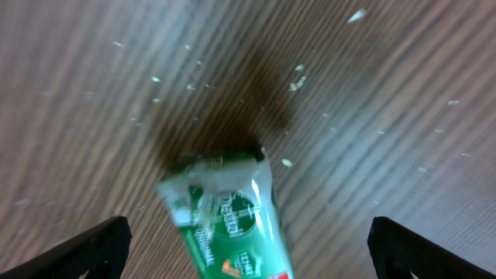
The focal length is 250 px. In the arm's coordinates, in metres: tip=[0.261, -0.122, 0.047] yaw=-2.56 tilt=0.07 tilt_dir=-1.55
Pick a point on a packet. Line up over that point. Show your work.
Packet: pixel (215, 191)
Going straight down, the gripper lands at: (243, 191)
Offset right in the image ≈ -0.013 m
Offset up in the image ≈ 0.000 m
Image right, in the arm's axes = (cos(yaw), sin(yaw)) = (cos(-2.56), sin(-2.56)) = (-0.836, -0.549)
Image up, in the arm's axes = (-sin(yaw), cos(yaw)) = (0.549, -0.836)
Move = offset right × image right + offset up × image up = -0.013 × (-0.836, -0.549) + 0.000 × (0.549, -0.836) = (0.011, 0.007) m
New position = tip + move = (0.261, -0.122) + (0.011, 0.007) = (0.272, -0.115) m
Distance to move = √(0.011² + 0.007²) = 0.013 m
Lined up before moving (within 0.02 m)? 0.013 < 0.02, so yes
